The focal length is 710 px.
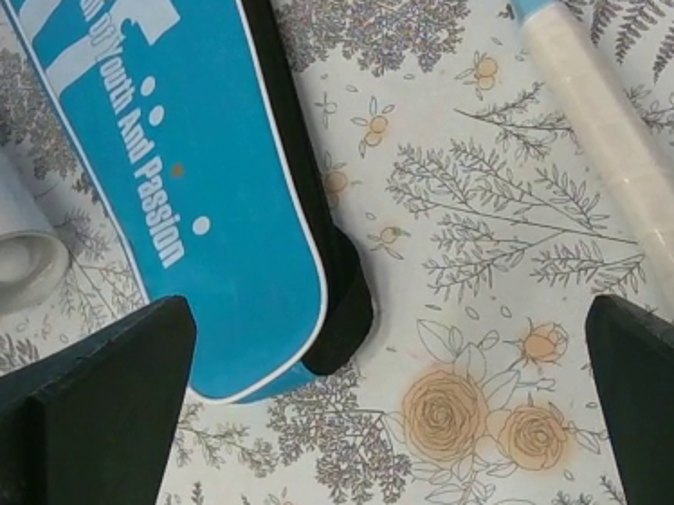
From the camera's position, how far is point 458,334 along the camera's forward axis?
0.317 m

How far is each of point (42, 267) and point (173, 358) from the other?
0.339 metres

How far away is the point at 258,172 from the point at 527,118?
13.6cm

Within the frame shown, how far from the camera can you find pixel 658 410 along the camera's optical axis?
109 millimetres

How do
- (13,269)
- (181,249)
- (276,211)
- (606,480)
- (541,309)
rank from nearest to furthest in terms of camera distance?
(606,480), (541,309), (276,211), (181,249), (13,269)

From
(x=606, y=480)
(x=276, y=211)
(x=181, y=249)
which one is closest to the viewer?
(x=606, y=480)

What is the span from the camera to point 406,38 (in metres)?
0.358

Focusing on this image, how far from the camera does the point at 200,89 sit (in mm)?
394

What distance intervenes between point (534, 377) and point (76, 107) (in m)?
0.321

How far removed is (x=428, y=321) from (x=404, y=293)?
0.018 m

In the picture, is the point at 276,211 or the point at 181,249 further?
the point at 181,249

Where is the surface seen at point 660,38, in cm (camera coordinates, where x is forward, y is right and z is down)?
(29.5, 14.2, -9.4)

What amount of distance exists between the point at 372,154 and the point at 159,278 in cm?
13.1

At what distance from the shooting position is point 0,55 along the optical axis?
0.523m

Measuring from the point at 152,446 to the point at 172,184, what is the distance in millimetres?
279

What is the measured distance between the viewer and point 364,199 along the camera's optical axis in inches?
13.91

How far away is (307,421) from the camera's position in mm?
347

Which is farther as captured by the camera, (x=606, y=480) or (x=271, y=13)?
(x=271, y=13)

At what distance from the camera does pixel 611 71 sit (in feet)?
0.993

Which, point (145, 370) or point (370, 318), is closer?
point (145, 370)

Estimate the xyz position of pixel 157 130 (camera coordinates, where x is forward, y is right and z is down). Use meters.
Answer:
(0.407, -0.101, -0.069)

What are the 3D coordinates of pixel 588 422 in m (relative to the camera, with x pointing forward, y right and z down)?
(0.283, 0.103, 0.070)

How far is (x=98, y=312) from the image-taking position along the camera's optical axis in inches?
16.85
